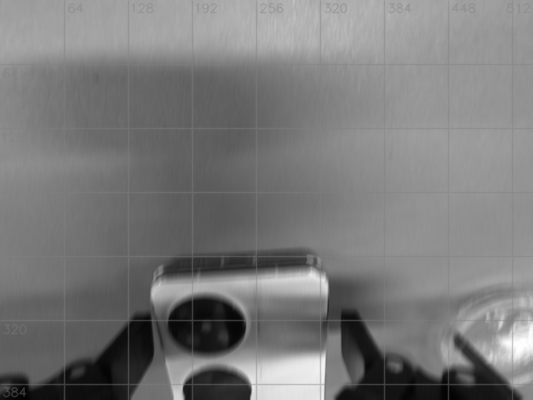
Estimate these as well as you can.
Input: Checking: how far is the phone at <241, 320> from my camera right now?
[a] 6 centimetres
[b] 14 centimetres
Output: [b]
